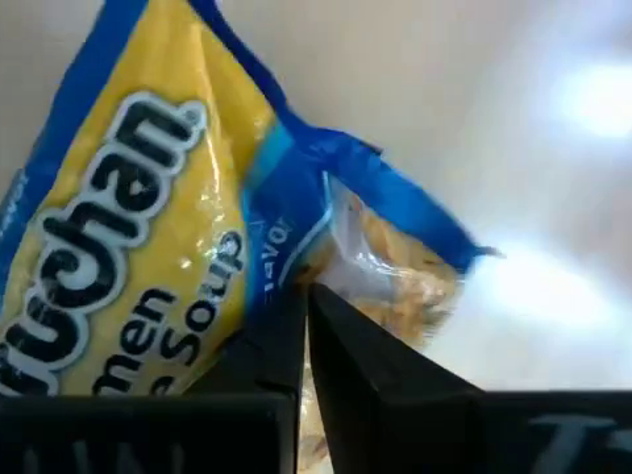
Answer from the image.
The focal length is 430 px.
1. How far is it from the surface at [3, 385] over to the surface at [473, 282]? Answer in centimetres.
13.6 centimetres
2. Which of the two, the surface at [204, 82] or the surface at [531, 163], is further from the camera?
the surface at [531, 163]
3. Which is farther from the spot the photo was taken from, the surface at [452, 364] or the surface at [3, 385]?
the surface at [452, 364]
4. Looking at this photo, what's the depth of the surface at [170, 300]? Answer in centimetres.
8.6 centimetres
5. How far from the camera would you say the surface at [473, 282] is? Answer in centimetres.
15.2 centimetres
6. How far is the surface at [620, 59] from where the picture was taken? Answer in centimetres.
15.1 centimetres
7. Between the surface at [452, 364] and the surface at [170, 300], how far is it? Answer in centimetres.
11.2 centimetres
